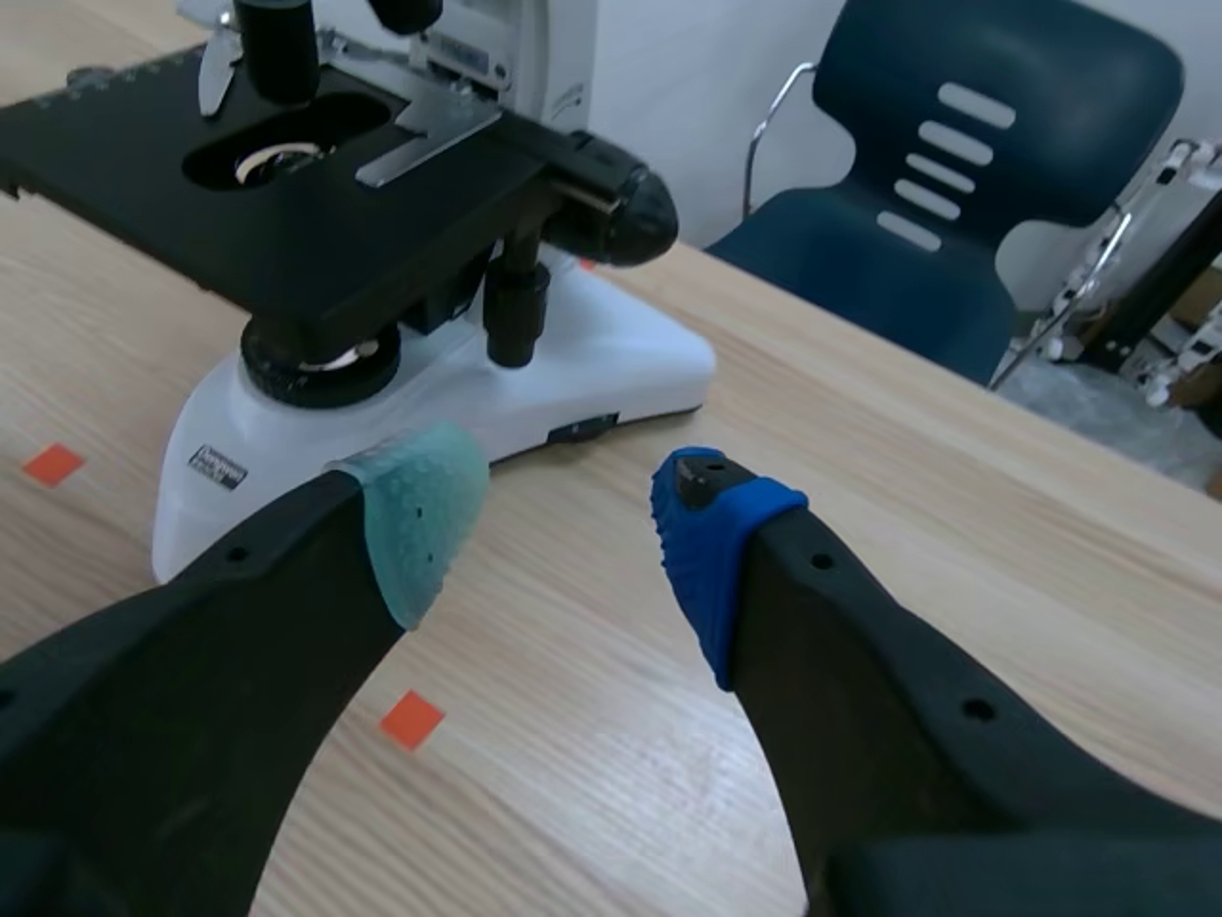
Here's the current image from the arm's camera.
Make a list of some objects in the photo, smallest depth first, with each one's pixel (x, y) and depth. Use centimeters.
1. orange square sticker: [413, 719]; 30.8 cm
2. orange square sticker: [52, 467]; 35.1 cm
3. dark blue chair: [970, 121]; 103.3 cm

